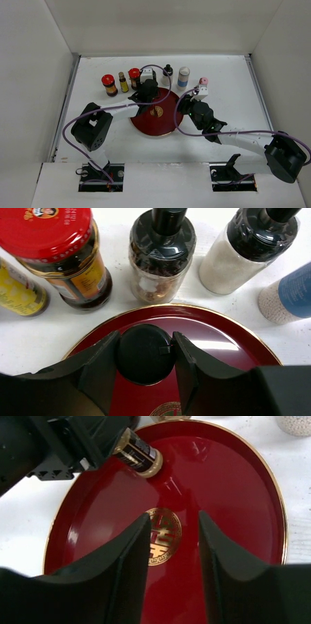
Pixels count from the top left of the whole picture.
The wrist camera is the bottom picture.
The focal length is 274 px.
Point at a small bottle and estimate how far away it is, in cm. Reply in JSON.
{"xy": [137, 455], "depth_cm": 32.2}
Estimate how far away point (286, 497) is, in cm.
28.7
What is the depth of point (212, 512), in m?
0.310
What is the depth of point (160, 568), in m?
0.307
